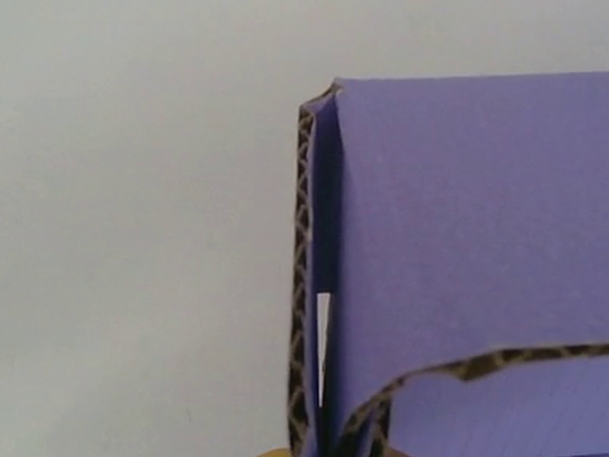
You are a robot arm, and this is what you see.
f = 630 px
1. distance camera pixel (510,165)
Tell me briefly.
Approximately 6.4cm.
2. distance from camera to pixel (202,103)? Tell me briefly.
Looks like 22.3cm.
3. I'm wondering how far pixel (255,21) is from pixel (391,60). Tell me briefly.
Around 5.0cm, point to point.
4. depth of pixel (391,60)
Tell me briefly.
It's roughly 21.6cm from the lens.
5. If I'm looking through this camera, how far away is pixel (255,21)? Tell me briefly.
The camera is 22.3cm from pixel (255,21).
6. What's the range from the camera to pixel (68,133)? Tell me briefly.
Roughly 22.9cm.
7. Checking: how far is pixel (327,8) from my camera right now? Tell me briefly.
The depth is 22.0cm.
